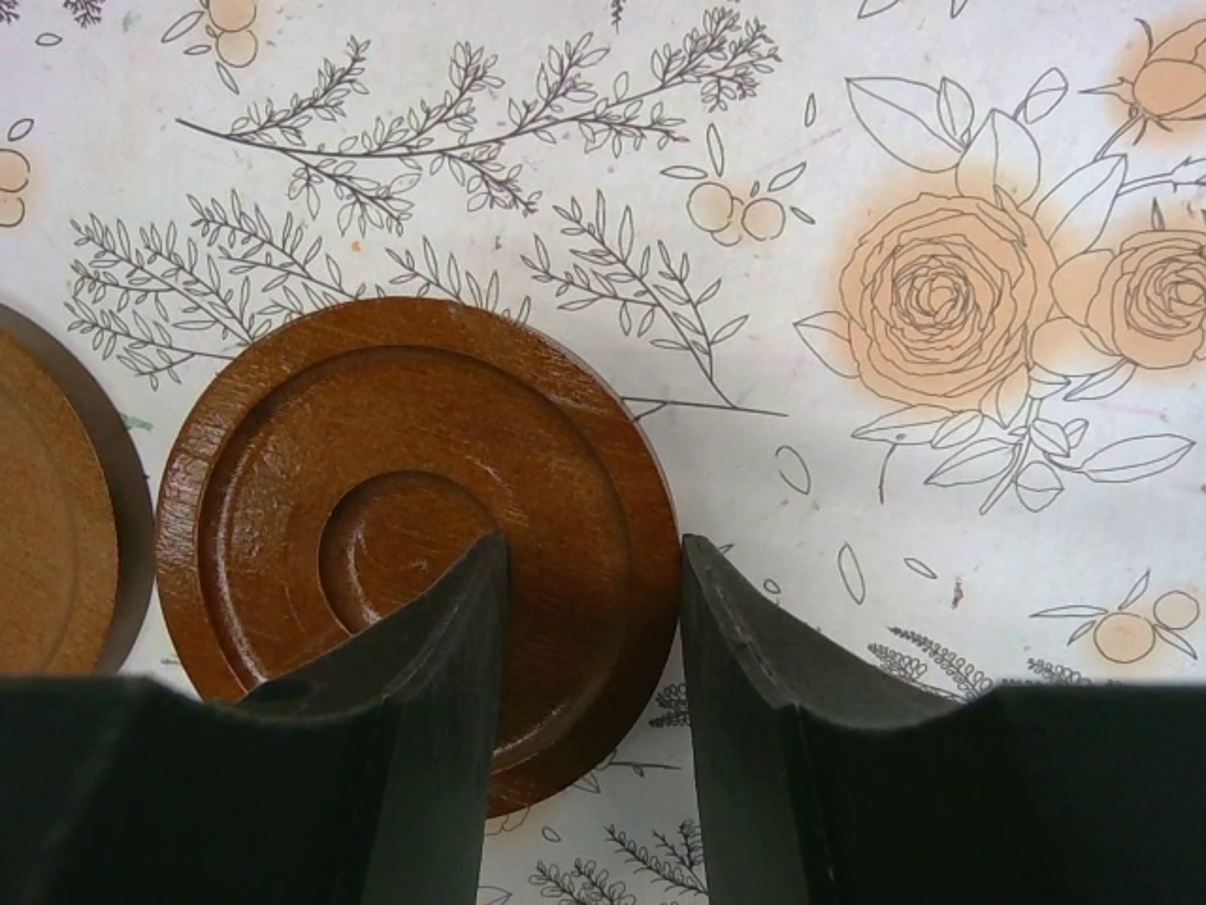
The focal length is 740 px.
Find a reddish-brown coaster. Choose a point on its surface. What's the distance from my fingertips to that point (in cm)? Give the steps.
Where the fingertips would meet: pixel (596, 556), depth ≈ 14.9 cm
Reddish-brown coaster: pixel (387, 432), depth ≈ 14.6 cm
Ahead = object depth − fingertip depth = 14.6 − 14.9 = -0.3 cm
Right of the fingertips ≈ -4.1 cm
Down from the fingertips ≈ -2.5 cm
Total distance = √(ahead² + right² + down²) = √((-0.3)² + (-4.1)² + (-2.5)²) = 4.8 cm
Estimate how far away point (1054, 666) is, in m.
0.15
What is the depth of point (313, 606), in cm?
15.3
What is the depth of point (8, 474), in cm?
15.8
